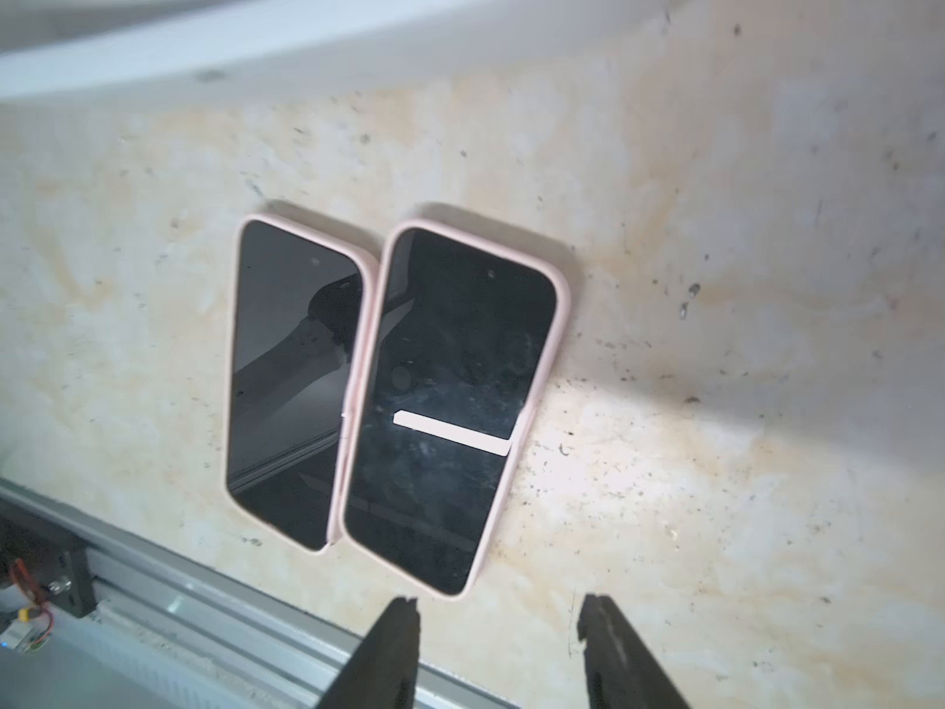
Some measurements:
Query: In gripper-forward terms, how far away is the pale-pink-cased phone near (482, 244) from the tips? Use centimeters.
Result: 8.3cm or so.
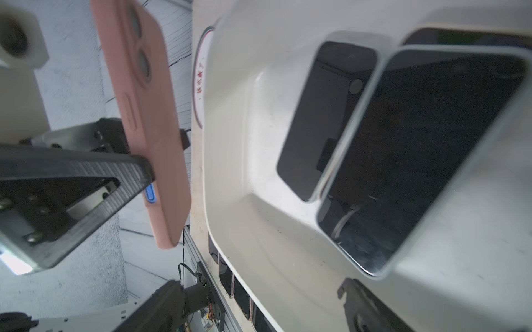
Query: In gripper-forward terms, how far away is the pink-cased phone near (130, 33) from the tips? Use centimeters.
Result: 5.6cm or so.
